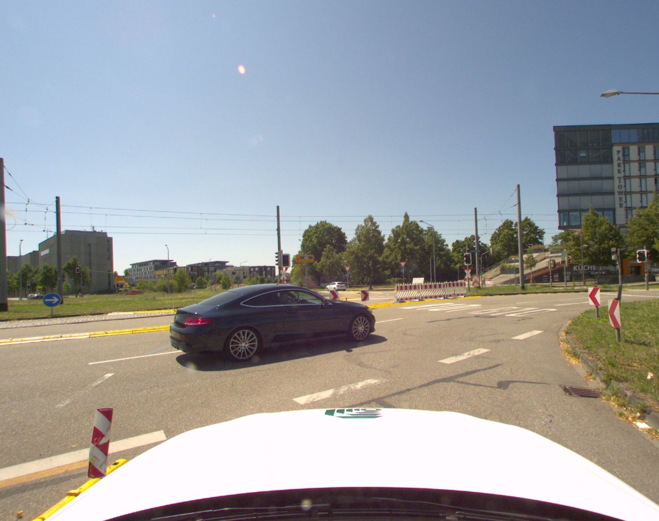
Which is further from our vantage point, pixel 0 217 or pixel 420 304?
pixel 0 217

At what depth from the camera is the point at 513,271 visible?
65952mm

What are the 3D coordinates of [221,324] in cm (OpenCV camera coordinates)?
(-193, 114, 632)

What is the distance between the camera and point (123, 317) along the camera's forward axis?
14.6 m

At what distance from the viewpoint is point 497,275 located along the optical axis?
68.4 metres

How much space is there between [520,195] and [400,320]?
2206 centimetres

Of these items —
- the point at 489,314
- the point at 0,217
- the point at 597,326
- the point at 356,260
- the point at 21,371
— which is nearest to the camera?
the point at 21,371

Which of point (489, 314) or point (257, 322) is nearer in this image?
point (257, 322)

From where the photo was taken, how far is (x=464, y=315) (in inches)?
497

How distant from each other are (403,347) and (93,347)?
712cm

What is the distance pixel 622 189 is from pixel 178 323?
265 ft

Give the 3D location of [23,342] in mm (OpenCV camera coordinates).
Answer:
(-7847, 2106, 9291)

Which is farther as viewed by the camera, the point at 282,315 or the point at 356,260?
the point at 356,260

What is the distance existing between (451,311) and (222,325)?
10.4 metres

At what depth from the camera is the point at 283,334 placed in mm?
6912

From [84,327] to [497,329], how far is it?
13.3 metres

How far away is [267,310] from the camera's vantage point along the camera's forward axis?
6.82 meters

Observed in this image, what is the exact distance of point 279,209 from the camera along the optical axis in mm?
34766

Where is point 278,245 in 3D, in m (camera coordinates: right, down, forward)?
(-4.87, -1.36, 34.28)

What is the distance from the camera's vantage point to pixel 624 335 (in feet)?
21.7

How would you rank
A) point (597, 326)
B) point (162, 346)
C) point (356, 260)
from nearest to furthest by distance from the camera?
1. point (162, 346)
2. point (597, 326)
3. point (356, 260)

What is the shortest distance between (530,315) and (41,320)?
1888 cm

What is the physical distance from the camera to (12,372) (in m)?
6.21
